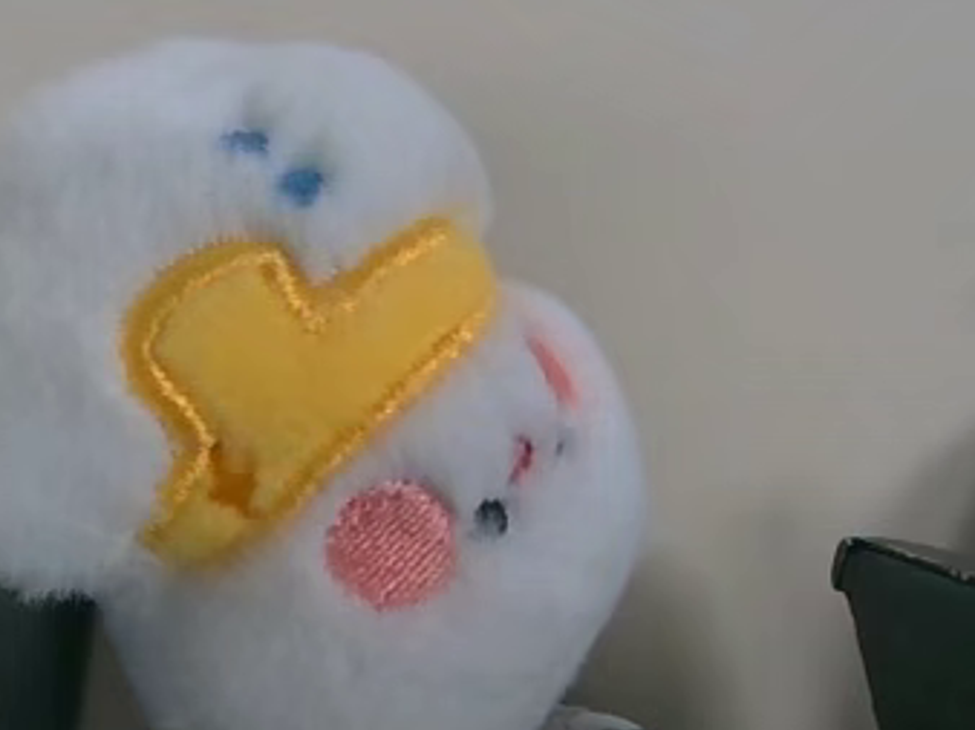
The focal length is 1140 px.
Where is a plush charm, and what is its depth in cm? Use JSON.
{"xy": [223, 385], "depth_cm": 8.0}
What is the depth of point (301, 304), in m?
0.081
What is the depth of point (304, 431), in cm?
8.1
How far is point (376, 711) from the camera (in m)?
0.083
